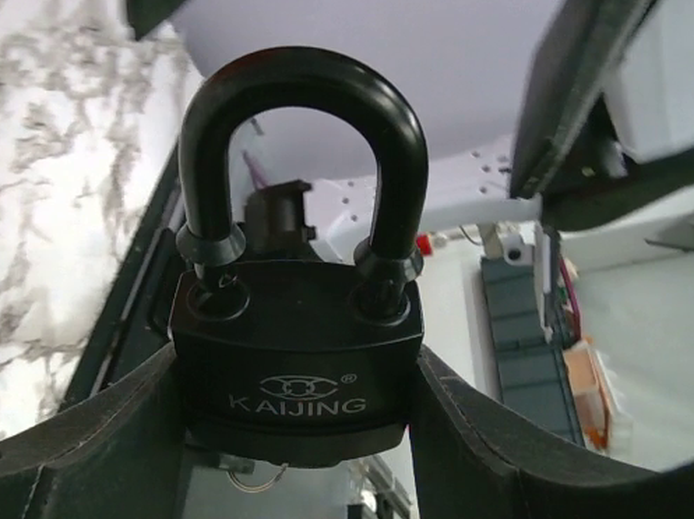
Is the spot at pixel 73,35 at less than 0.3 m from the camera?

no

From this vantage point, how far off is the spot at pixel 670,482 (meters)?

The spot at pixel 670,482 sits about 0.039 m away.

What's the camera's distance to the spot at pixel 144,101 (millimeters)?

Around 552 mm.

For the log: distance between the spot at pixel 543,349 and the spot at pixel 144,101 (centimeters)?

~231.6 cm

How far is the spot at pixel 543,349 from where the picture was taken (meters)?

I'd estimate 2.507 m.

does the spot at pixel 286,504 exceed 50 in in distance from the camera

no

